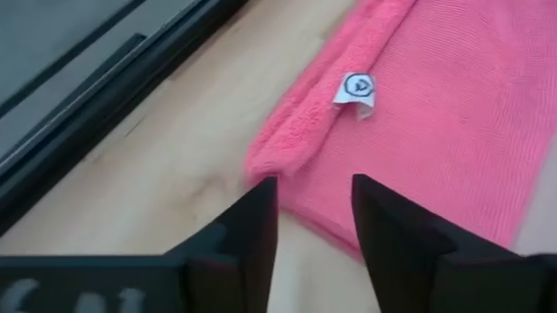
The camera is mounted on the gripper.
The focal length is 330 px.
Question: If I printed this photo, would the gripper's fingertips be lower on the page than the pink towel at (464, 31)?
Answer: yes

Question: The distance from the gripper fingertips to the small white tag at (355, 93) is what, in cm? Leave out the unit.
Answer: 10.2

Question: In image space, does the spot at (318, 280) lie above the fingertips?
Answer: no

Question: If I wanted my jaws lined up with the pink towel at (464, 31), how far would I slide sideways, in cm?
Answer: right: 11.5

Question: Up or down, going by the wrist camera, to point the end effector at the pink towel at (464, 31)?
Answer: up

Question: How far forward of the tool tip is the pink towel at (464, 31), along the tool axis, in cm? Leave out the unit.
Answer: 14.0

